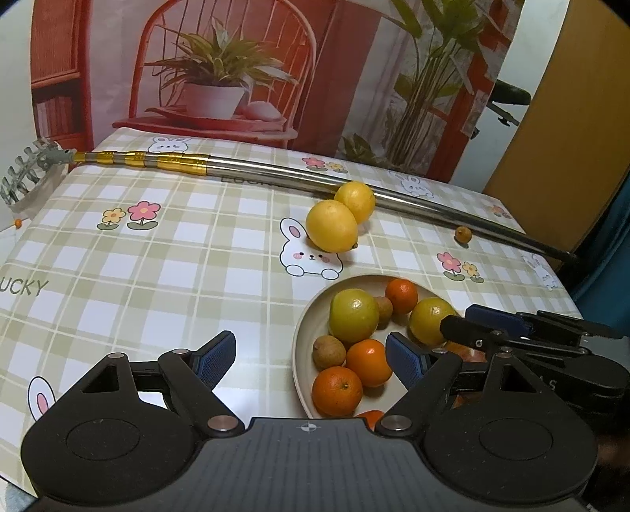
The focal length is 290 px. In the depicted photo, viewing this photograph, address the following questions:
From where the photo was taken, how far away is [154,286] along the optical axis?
251 mm

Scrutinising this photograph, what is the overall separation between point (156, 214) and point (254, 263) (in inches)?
5.51

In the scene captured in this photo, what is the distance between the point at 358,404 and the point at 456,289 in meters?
0.234

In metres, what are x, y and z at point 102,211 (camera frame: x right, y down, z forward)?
(-0.258, -0.069, 0.295)

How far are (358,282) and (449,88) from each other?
26.60 inches

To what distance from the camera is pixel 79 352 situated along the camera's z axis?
18.3 cm

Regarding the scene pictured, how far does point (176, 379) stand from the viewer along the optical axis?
0.255 ft

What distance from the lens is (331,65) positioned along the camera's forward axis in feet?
1.846

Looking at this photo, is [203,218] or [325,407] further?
[203,218]

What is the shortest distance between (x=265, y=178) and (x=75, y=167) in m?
0.322

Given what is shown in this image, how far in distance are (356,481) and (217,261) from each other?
27.4 centimetres

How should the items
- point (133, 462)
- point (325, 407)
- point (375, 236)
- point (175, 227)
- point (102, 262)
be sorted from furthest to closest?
1. point (375, 236)
2. point (175, 227)
3. point (102, 262)
4. point (325, 407)
5. point (133, 462)

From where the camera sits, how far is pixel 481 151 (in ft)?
3.233

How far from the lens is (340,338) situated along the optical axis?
0.237 m

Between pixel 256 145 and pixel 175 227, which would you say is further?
pixel 256 145

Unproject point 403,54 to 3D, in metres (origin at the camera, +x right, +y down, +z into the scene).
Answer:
(0.225, -0.511, 0.548)

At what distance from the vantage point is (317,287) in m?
0.303

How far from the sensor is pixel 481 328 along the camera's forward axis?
0.567 ft

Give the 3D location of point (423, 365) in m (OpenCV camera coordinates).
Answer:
(0.043, 0.037, 0.101)

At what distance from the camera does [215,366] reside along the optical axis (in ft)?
0.369

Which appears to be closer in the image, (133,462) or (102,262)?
(133,462)

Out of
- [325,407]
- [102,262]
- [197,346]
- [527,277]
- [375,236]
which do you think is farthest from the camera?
[527,277]

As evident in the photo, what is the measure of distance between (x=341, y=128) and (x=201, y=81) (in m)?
0.368
